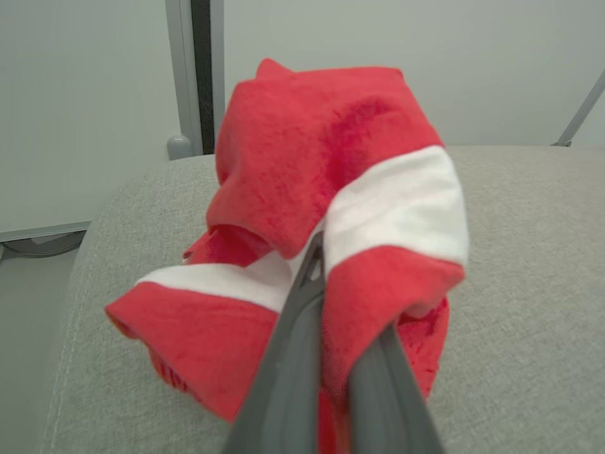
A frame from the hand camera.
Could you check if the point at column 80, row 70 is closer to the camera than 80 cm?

yes

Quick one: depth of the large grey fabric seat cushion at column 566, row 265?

20.9 cm

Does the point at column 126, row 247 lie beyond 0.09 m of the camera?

yes

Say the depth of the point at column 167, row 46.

46.1 cm

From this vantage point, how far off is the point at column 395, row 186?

8.4 cm

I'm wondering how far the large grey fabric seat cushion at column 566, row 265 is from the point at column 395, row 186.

21.7 cm

